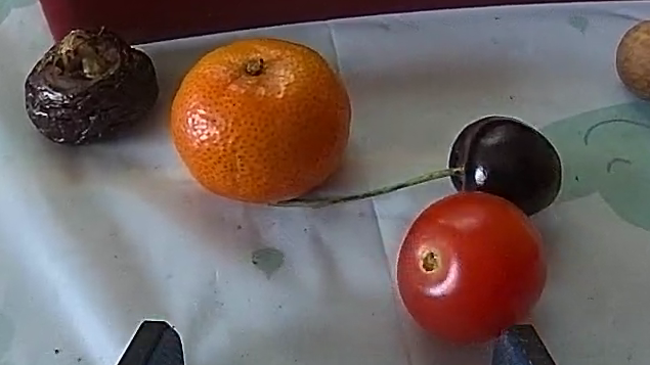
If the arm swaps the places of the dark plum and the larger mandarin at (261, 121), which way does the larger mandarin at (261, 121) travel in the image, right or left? right
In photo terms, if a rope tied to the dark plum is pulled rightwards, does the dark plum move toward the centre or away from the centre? away from the centre
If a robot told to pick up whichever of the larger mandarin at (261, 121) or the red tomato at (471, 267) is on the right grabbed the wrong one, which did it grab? the larger mandarin
